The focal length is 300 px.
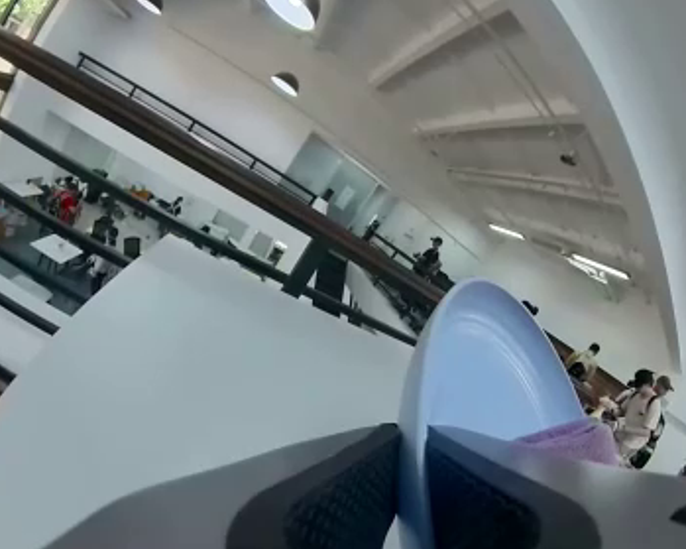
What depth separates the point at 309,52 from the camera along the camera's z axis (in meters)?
5.209

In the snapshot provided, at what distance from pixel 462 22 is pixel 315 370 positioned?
4.022m

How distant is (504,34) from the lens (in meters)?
2.547

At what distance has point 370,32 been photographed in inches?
161.64

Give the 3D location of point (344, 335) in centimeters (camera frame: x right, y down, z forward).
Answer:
(0.3, 17.1, 83.0)

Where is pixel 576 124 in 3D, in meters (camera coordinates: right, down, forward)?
(2.714, -1.853, 2.676)

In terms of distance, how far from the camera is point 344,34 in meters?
4.483

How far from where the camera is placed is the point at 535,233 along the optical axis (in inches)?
212.42

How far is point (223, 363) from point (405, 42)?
16.938ft

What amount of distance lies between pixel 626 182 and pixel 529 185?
12.634 ft

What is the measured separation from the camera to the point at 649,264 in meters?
1.679

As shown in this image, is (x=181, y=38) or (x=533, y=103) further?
(x=181, y=38)

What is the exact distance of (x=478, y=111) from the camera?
432.9cm

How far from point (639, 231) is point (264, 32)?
6645 millimetres

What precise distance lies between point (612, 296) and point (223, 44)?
8804 mm

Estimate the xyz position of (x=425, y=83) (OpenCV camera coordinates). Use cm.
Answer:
(134.2, -339.5, 461.0)

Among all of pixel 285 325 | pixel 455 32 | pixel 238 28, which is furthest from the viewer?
pixel 238 28

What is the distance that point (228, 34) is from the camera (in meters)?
4.822

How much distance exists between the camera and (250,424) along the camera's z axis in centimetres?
37.3

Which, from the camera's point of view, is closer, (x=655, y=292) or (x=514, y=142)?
(x=655, y=292)

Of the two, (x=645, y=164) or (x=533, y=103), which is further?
(x=533, y=103)

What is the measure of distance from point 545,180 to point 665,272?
127.00 inches

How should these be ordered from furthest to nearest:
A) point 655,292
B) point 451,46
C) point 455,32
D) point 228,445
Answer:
point 451,46, point 455,32, point 655,292, point 228,445
